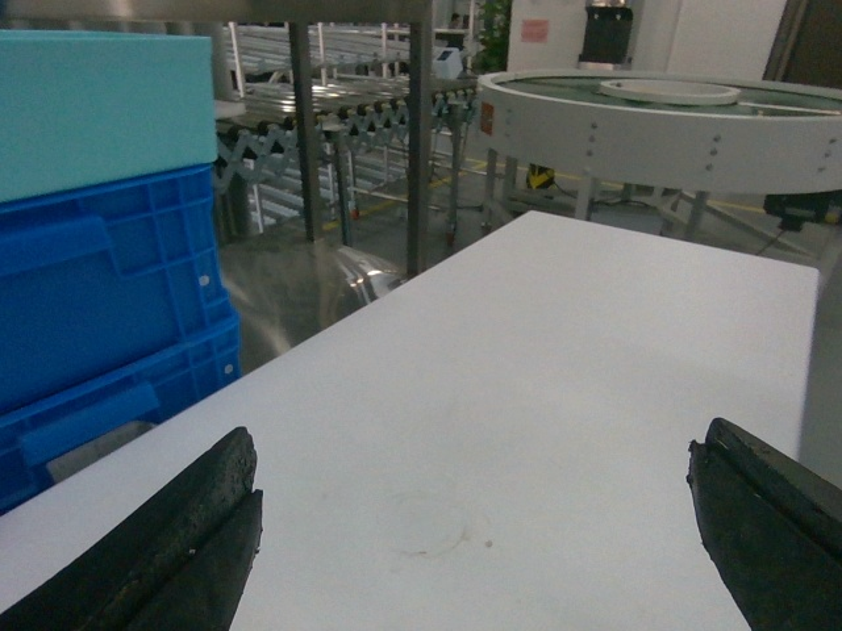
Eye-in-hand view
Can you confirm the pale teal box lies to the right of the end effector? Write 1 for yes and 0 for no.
0
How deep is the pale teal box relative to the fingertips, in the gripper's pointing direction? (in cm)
35.1 cm
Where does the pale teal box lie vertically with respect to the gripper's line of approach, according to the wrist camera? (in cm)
up by 1.0 cm
